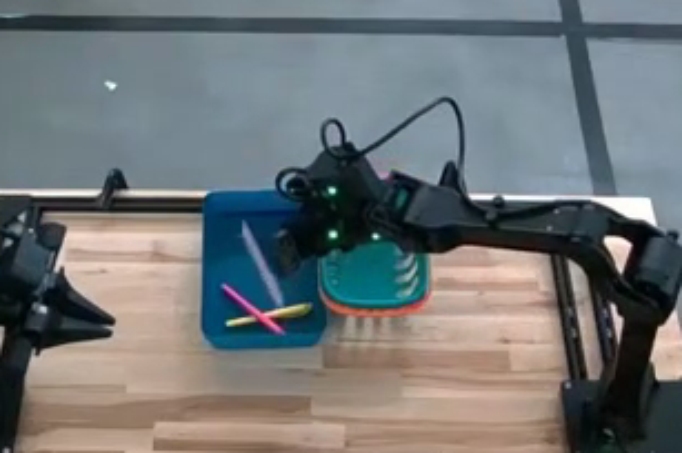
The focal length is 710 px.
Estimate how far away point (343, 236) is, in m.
0.88
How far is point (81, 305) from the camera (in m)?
0.74
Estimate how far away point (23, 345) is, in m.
0.67
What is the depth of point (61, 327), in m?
0.71
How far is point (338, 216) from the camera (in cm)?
88.2
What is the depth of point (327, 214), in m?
0.89
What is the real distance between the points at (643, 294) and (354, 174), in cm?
32.5
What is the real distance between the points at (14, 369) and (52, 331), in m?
0.08
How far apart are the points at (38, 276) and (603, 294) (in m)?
0.56
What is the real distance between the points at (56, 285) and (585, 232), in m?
0.53
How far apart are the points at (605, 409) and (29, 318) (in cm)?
71.7
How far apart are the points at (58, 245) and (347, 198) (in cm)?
32.7
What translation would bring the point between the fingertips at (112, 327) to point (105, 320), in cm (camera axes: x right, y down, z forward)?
-0.7, -0.7, -0.2
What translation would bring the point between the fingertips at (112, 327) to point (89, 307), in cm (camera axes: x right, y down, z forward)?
-2.1, -2.1, -1.1
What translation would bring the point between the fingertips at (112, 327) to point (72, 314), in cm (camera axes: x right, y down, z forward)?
-4.2, -1.4, -0.2
